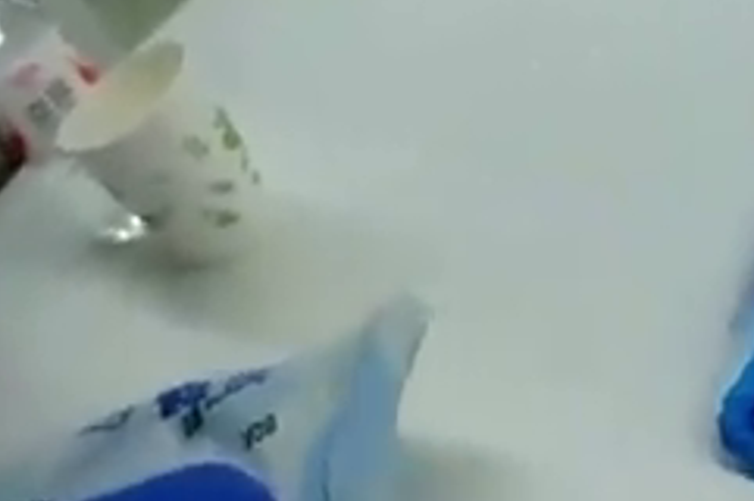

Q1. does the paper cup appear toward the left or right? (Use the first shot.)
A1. left

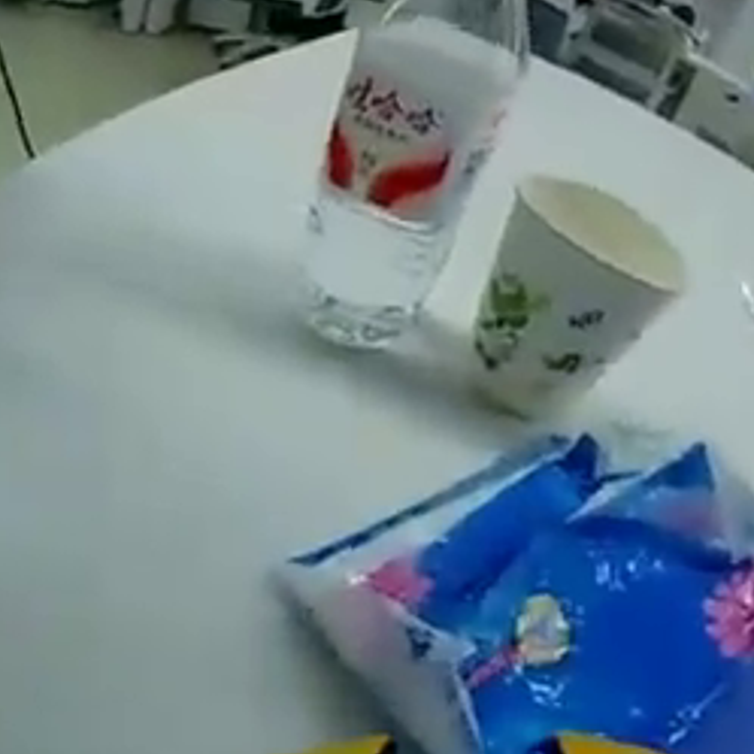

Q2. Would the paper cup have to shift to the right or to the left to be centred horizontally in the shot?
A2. left

